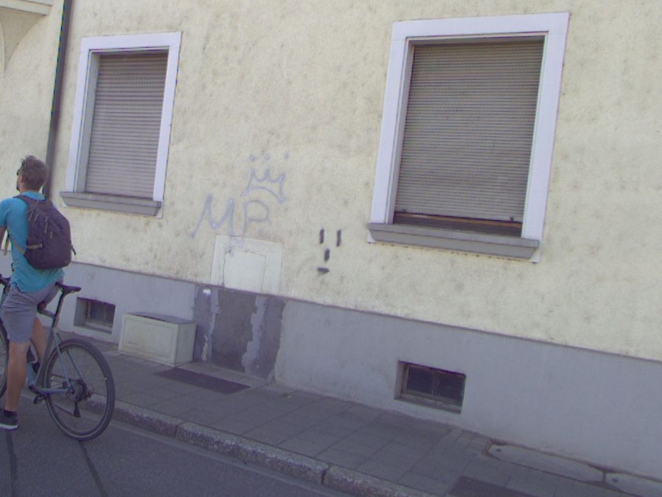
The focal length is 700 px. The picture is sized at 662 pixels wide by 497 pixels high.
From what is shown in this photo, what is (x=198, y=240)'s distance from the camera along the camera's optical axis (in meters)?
7.74

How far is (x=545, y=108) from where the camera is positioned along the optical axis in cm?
653

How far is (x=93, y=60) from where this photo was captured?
27.7 ft

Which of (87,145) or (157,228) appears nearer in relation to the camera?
(157,228)

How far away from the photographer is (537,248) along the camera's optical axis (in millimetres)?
6391

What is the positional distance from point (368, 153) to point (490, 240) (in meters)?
1.43

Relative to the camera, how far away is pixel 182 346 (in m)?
7.32

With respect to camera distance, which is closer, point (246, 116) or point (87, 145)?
point (246, 116)

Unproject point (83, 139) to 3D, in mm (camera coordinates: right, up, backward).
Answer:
(-3108, 1322, -8440)

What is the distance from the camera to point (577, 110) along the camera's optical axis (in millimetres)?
6469

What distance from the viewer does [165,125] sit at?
7.91 meters

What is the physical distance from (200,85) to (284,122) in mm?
1169

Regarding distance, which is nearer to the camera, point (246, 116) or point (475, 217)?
point (475, 217)

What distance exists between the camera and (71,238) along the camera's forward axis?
15.7 feet

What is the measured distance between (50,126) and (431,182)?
4.88 m

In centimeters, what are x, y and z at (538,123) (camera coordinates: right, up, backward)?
(178, 105, -657)

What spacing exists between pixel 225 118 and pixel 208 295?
188 centimetres

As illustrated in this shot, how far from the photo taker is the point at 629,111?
6.33m

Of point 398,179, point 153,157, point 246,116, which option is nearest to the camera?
point 398,179

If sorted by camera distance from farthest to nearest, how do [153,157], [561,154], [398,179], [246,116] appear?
[153,157] → [246,116] → [398,179] → [561,154]

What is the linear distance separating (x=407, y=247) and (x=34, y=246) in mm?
3575

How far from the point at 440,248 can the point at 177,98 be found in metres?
3.41

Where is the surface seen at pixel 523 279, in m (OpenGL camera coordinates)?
(1.64, -0.26, -6.53)
